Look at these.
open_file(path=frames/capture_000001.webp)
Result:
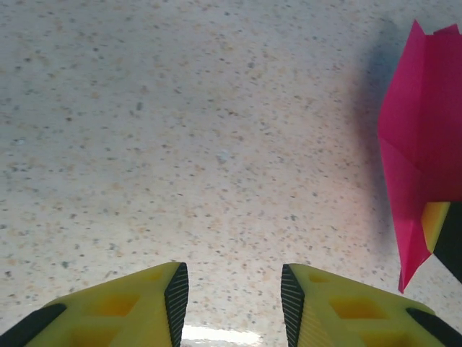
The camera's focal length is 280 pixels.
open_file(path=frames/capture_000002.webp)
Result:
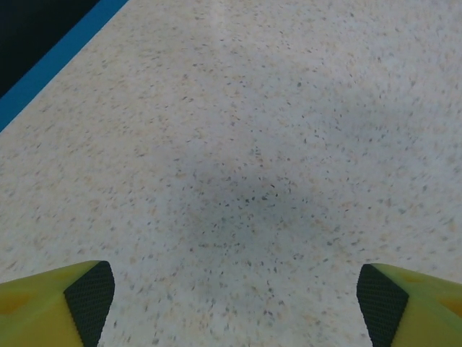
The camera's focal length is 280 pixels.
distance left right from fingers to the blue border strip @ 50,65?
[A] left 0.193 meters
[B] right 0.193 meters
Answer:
A
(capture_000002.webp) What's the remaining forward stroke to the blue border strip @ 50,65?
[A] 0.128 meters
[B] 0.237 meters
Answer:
B
